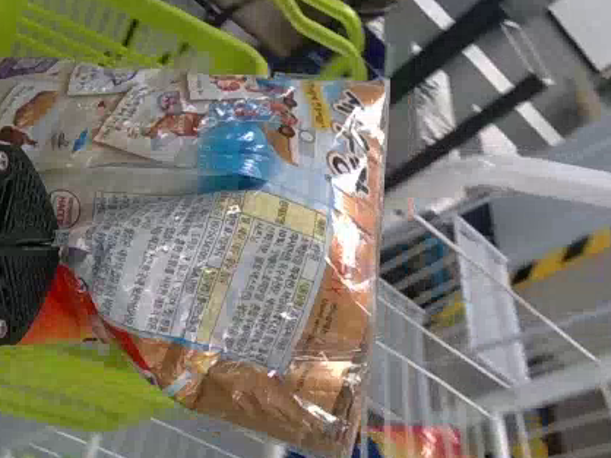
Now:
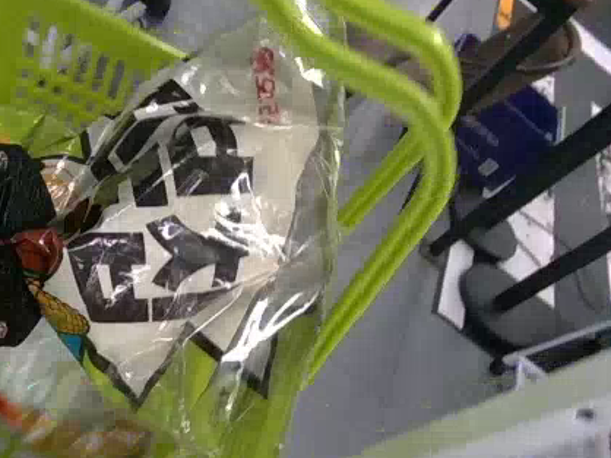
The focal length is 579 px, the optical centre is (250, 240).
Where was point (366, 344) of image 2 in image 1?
hidden
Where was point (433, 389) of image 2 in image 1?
hidden
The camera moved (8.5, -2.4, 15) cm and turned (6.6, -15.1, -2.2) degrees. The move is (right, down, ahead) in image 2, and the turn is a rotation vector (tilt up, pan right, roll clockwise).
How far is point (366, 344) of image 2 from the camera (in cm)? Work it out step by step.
Match in image 1: hidden, so can't triangulate
Estimated depth ~ 162.5 cm
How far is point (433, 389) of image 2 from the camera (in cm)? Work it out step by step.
Match in image 1: hidden, so can't triangulate
Estimated depth ~ 165.9 cm
